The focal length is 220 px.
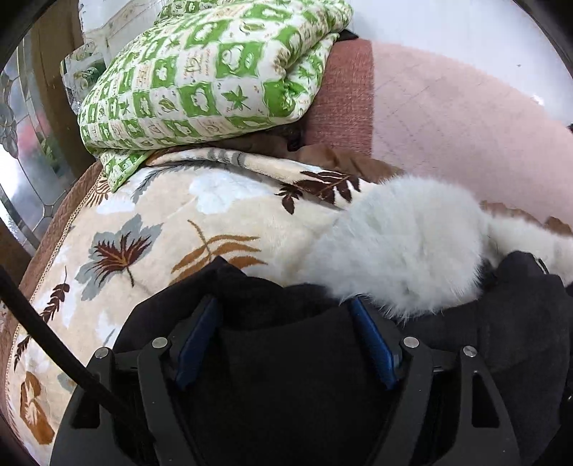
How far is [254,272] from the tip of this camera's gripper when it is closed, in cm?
7.0

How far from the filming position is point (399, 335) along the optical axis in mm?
75

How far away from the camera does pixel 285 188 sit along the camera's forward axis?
26.6cm

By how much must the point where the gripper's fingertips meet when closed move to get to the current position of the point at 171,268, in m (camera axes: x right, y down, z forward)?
(-0.116, -0.005, 0.071)

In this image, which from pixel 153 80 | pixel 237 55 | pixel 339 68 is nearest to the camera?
pixel 237 55

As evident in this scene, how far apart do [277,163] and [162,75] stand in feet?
0.576

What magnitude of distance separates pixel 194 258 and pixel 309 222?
12.5cm

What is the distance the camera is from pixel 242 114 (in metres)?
0.181

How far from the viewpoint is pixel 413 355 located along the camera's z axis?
0.061 metres

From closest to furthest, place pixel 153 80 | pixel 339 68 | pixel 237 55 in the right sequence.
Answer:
pixel 237 55, pixel 153 80, pixel 339 68

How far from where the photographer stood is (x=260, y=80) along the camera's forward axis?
14.4 centimetres

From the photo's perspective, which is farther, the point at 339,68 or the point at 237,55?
the point at 339,68

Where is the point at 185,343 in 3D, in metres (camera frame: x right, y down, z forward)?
(-0.039, 0.040, 0.072)

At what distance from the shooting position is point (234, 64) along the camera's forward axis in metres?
0.140

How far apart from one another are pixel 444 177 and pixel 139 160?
18.61 inches

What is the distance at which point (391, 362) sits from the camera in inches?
2.47

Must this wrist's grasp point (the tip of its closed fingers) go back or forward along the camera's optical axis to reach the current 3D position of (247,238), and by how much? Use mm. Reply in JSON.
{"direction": "forward", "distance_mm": 88}

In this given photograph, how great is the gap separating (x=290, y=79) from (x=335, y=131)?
0.308 ft

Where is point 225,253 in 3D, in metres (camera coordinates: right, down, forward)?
(-0.058, 0.014, 0.208)

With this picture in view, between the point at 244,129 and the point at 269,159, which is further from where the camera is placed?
the point at 269,159

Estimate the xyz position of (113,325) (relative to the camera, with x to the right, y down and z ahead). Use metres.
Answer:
(-0.175, 0.088, 0.162)

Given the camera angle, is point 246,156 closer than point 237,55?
No

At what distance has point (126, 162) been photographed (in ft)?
1.037

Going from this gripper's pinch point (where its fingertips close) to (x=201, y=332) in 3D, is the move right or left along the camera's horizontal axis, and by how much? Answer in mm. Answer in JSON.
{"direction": "left", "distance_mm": 37}

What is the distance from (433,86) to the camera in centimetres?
17.6

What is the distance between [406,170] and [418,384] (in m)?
0.249

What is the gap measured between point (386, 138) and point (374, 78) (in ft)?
0.264
